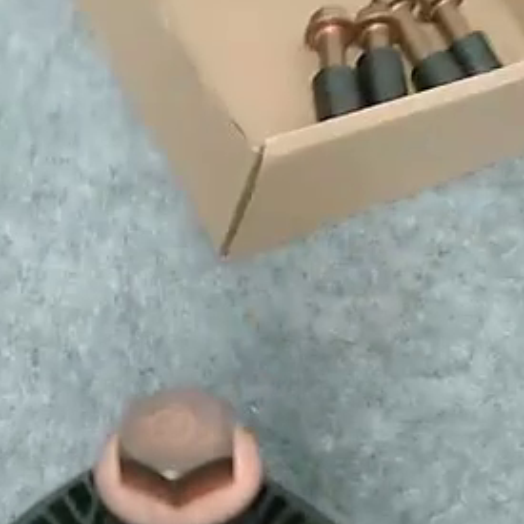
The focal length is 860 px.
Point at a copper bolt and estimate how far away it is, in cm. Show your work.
Position in the image: (332, 25)
Endpoints: (330, 6), (330, 65)
Size in the image = 65 - 6 = 59 px
True size ≈ 2.4 cm
Distance from the camera = focal length × true size / size in the image = 860 × 2.4 / 59 = 35.0 cm
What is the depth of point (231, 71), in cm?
34.4
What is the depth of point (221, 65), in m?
0.345
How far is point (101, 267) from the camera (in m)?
0.299
